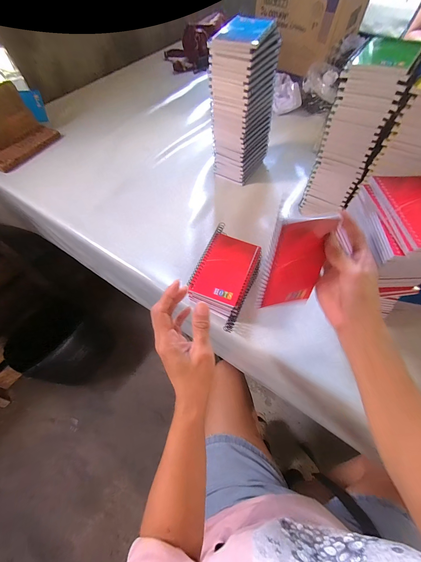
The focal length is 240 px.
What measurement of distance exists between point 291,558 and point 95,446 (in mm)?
995

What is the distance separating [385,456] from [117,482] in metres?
1.004

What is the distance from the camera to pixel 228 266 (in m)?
0.410

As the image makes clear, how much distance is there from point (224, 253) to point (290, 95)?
648 mm

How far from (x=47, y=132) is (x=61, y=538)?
1312 mm

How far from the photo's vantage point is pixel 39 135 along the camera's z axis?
69.5 cm

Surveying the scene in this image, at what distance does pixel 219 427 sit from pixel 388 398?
0.363m

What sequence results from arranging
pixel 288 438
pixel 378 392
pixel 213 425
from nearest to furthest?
pixel 378 392, pixel 213 425, pixel 288 438

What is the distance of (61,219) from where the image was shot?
21.83 inches

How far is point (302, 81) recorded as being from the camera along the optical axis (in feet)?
2.515

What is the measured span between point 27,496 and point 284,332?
3.739ft

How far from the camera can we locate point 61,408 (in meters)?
1.033

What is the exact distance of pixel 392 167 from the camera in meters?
0.406

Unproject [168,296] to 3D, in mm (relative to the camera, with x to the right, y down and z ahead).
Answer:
(-46, 17, 268)

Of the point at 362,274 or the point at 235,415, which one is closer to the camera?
the point at 362,274

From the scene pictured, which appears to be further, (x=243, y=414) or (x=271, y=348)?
(x=243, y=414)

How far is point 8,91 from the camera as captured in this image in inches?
25.91

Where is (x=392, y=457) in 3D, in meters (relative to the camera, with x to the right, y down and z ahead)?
(0.196, 0.191, 0.261)

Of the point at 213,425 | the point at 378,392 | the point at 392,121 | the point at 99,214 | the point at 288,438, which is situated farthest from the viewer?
the point at 288,438

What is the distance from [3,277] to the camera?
925 mm

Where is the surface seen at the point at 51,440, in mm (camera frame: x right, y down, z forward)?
(-638, 640, 968)

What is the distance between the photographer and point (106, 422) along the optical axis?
98.5 cm
